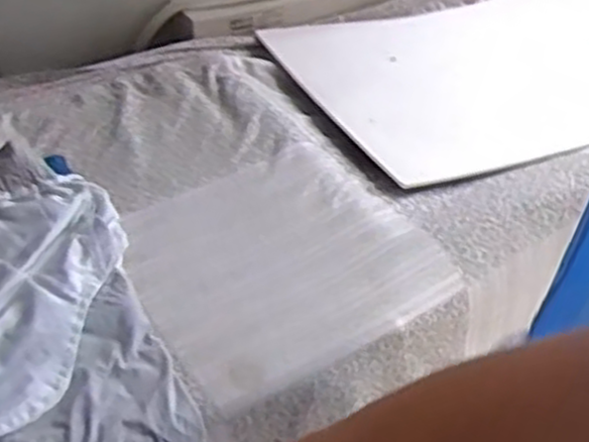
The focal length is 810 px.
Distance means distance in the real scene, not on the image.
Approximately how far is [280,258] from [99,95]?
376mm

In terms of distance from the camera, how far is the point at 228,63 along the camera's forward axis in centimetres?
109.1

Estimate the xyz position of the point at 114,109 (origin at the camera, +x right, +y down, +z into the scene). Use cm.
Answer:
(-22.1, -13.7, 101.3)

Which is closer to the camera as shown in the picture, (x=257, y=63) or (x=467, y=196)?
(x=467, y=196)

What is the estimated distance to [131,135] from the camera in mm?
981

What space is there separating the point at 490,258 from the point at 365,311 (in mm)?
169

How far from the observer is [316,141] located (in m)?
0.973

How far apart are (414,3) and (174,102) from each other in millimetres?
458

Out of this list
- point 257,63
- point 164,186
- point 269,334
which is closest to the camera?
point 269,334

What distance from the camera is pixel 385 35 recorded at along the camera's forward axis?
47.31 inches

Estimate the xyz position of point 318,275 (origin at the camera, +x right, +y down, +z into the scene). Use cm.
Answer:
(2.4, 5.4, 79.3)

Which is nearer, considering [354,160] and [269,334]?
[269,334]

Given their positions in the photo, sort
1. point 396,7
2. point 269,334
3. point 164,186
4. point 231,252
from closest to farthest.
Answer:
point 269,334 → point 231,252 → point 164,186 → point 396,7

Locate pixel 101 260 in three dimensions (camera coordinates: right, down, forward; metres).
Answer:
(-0.182, 0.038, 0.779)

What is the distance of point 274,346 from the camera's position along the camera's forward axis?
73.4 centimetres

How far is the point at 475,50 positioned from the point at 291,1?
0.924ft

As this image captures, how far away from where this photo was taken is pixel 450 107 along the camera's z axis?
1.063 metres

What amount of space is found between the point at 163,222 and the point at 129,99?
23.7 centimetres

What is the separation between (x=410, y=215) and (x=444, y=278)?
101 mm

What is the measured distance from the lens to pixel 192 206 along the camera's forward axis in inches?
34.53

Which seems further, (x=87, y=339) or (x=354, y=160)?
(x=354, y=160)

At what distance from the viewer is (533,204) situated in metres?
0.895

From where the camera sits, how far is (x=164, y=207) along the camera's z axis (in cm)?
87.6
